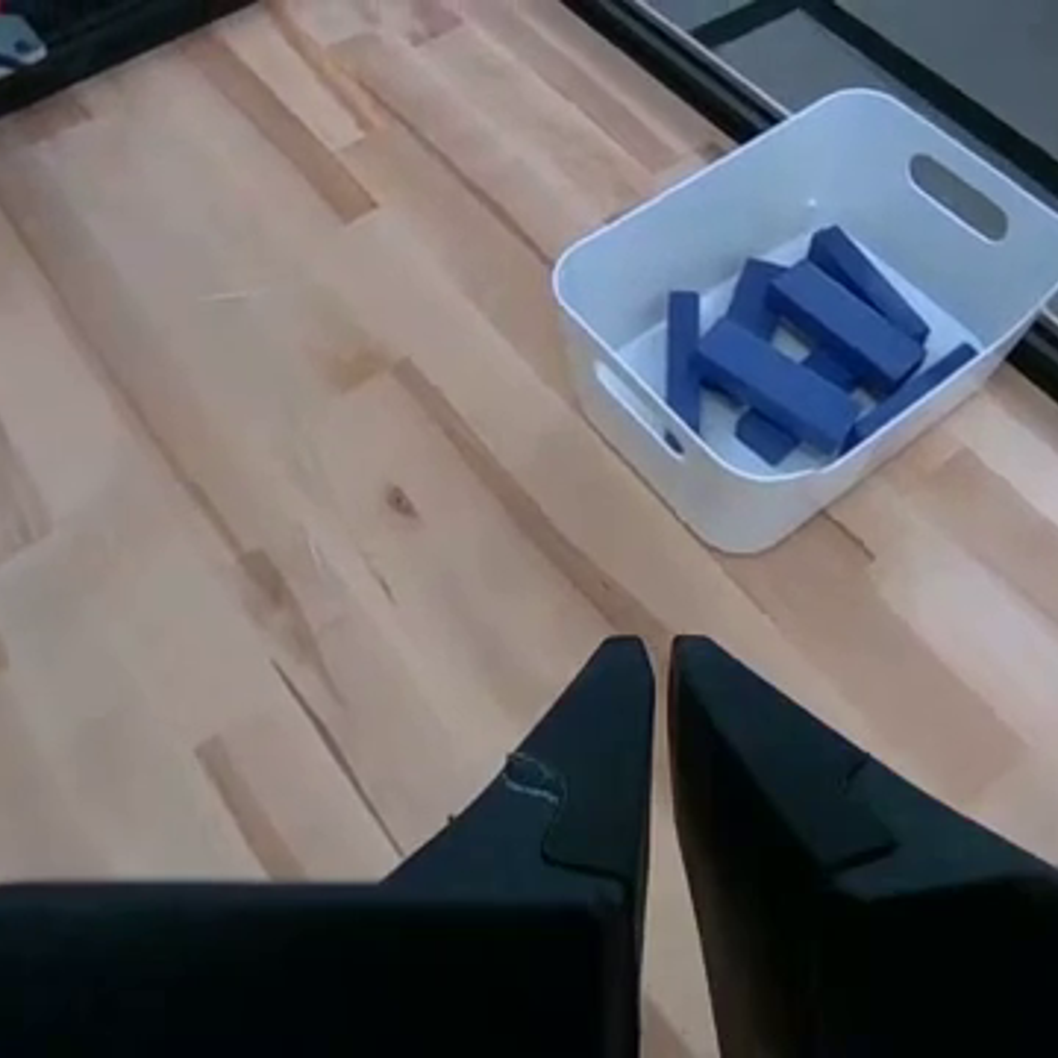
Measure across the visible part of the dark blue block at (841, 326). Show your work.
Real size ≈ 7.6 cm
Endpoints: (777, 279), (907, 375)
Size in pixels = √((907 - 777)² + (375 - 279)²) = 162 px
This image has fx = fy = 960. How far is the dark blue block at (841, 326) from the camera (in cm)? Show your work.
Distance = focal length · real size / size in pixels = 960 · 7.6 / 162 = 45.0 cm
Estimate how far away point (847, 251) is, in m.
0.461
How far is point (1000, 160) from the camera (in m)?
1.721
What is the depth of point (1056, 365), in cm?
44.6
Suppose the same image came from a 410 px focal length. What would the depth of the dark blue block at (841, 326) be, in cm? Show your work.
Distance = focal length · real size / size in pixels = 410 · 7.6 / 162 = 19.2 cm
